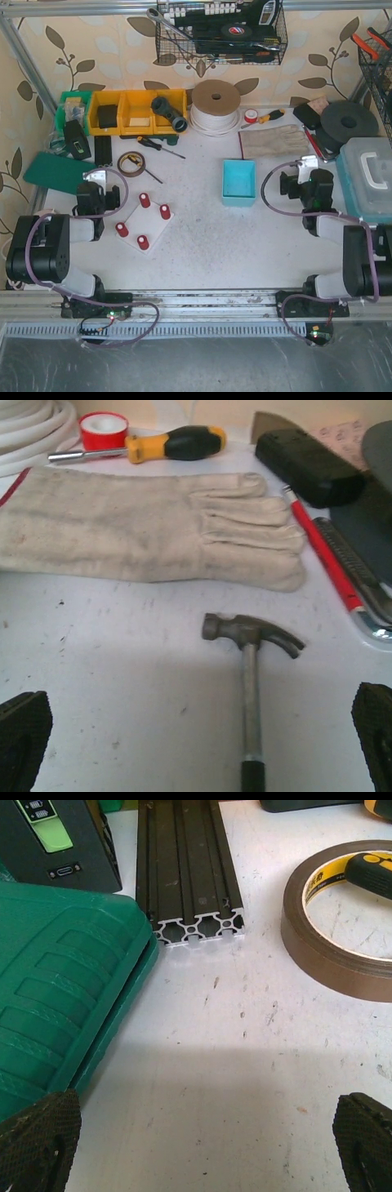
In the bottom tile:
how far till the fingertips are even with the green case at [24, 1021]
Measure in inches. About 1.1 inches along the axis.
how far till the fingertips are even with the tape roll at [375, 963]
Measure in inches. About 2.5 inches along the axis.
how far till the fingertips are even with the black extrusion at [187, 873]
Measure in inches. About 5.3 inches along the axis.
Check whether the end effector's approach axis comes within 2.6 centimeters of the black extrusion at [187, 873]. no
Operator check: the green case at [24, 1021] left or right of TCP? The green case at [24, 1021]? left.
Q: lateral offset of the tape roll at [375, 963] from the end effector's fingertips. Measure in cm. For the tape roll at [375, 963]: 7.3 centimeters to the right.
